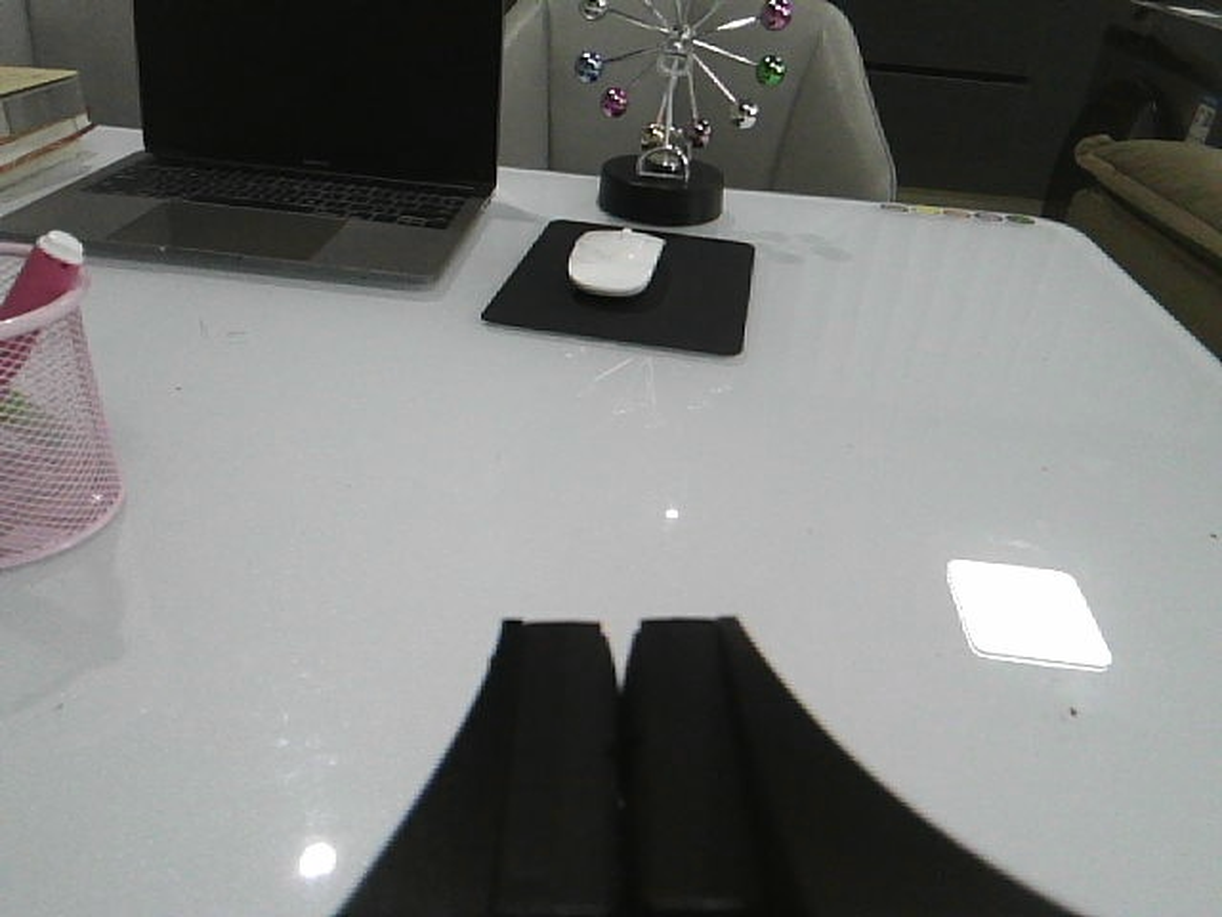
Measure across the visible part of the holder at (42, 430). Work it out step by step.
Physical size ≈ 10.0 cm
Edges: (62, 297), (62, 549)
Apparent size = 549 - 297 = 252 px
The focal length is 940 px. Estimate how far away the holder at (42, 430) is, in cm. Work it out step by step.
Depth = focal length × physical size / apparent size = 940 × 10.0 / 252 = 37.3 cm
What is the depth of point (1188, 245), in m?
1.264
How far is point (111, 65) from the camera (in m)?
1.124
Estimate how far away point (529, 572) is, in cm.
38.1
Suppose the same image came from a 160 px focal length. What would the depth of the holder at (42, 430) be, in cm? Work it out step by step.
Depth = focal length × physical size / apparent size = 160 × 10.0 / 252 = 6.3 cm
